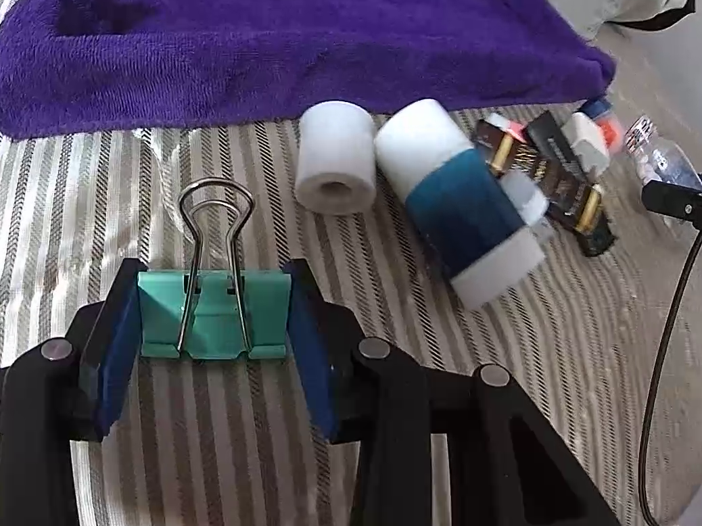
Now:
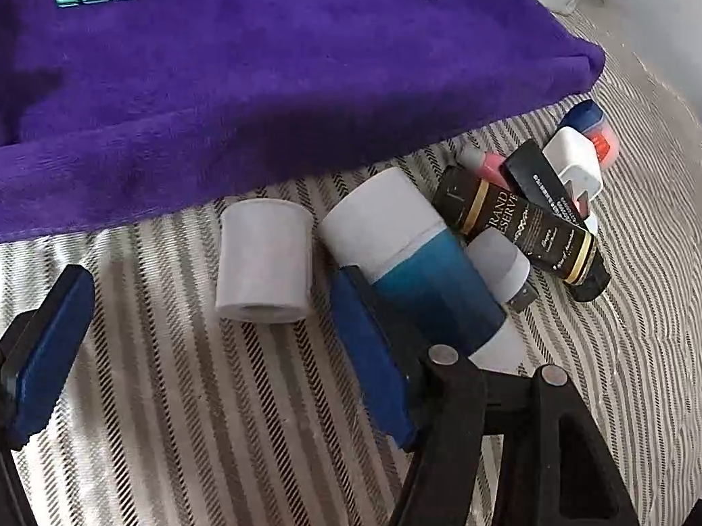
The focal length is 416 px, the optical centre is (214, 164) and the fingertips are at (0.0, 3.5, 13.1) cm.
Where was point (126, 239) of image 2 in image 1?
[216, 138]
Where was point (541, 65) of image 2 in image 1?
[559, 61]
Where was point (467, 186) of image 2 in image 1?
[495, 137]
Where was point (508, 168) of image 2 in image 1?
[528, 131]
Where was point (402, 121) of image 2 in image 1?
[448, 77]
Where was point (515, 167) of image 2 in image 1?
[534, 129]
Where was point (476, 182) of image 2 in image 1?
[502, 135]
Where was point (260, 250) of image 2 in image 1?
[337, 136]
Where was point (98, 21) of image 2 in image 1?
out of view
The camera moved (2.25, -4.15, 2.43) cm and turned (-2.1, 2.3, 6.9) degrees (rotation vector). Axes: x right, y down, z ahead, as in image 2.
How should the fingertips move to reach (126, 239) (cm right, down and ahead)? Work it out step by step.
Same point in image 1: (216, 138)
Lens distortion: small
Corrected for the turn = (216, 138) rotated by (2.1, -2.3, -6.9) degrees = (195, 124)
Parallax in y = 124 - 239 = -115 px
Pixels from centre = 124 - 164 = -40 px
Depth = (focal length * move down - pixels from centre * move ahead) / parallax = (416 * (-4.15) - (-40) * 2.43) / (-115) = (-1726.4 - (-97.2)) / (-115) = -1629.2 / (-115) = 14.2 cm
Right of the camera = (x - centre x) * depth / focal length = (126 - 214) * 14.2 / 416 = -3.0 cm
Down from the camera = (y - centre y) * depth / focal length = (239 - 164) * 14.2 / 416 = 2.6 cm
From the fingertips = (right, down, depth) - fingertips = (-3.0, 2.6, 14.2) - (0.0, 3.5, 13.1) = (-3.0, -0.9, 1.1) cm
Between the fingers? maybe
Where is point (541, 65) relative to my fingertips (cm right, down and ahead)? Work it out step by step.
Same point in image 1: (559, 61)
Lens distortion: too large to triangulate
Depth by eye ≈ 15.0 cm
Right of the camera ≈ 15.8 cm
Down from the camera ≈ -4.8 cm
From the fingertips = (right, down, depth) - fingertips = (15.8, -4.8, 15.0) - (0.0, 3.5, 13.1) = (15.8, -8.3, 1.9) cm
Between the fingers? no
